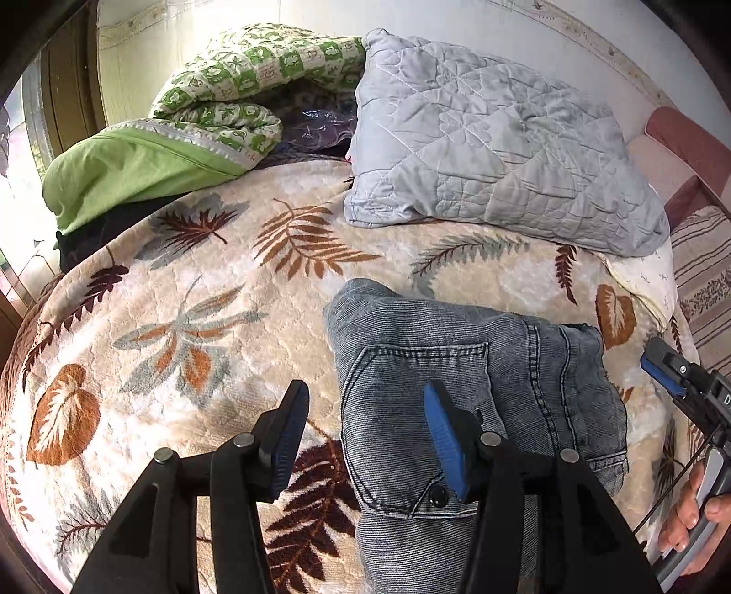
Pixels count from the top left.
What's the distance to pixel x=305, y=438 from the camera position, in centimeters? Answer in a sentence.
The distance from the camera to pixel x=305, y=438 is 18.7 cm.
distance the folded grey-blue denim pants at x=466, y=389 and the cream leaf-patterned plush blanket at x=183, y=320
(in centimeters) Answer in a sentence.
A straight line from the folded grey-blue denim pants at x=466, y=389 to the cream leaf-patterned plush blanket at x=183, y=320 would be 26.7 cm long.
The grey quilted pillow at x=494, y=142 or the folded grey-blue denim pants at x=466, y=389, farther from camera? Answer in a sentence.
Of the two, the grey quilted pillow at x=494, y=142 and the folded grey-blue denim pants at x=466, y=389, the farther is the grey quilted pillow.
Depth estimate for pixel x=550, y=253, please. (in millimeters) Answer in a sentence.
Pixel x=550, y=253 sits 370 mm from the camera.
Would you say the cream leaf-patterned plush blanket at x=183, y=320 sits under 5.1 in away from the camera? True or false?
false
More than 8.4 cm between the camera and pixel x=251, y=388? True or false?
true
